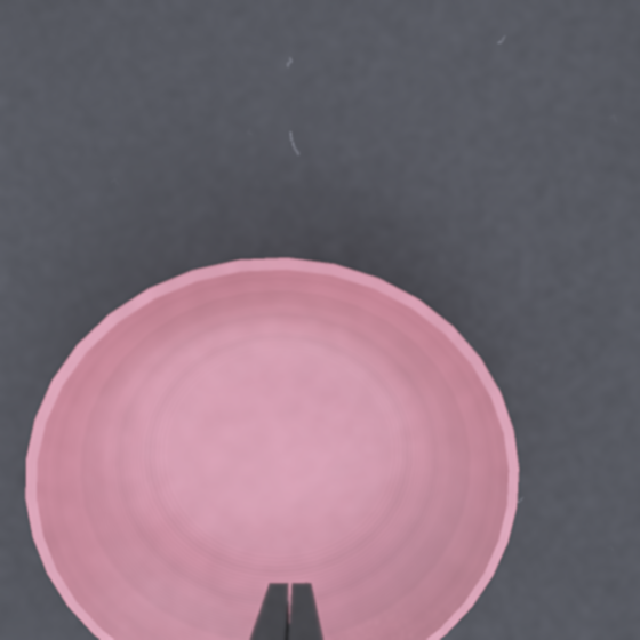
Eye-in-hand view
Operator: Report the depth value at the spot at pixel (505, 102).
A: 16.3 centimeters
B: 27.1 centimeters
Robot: A
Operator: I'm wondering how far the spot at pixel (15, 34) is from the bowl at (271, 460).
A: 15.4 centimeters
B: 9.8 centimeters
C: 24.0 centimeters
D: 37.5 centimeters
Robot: A
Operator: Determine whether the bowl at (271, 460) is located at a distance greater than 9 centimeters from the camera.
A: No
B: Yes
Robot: B
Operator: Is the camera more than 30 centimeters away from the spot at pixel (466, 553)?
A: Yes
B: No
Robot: B
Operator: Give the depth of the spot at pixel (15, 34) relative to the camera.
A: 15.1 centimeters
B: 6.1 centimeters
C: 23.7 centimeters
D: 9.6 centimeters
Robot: A
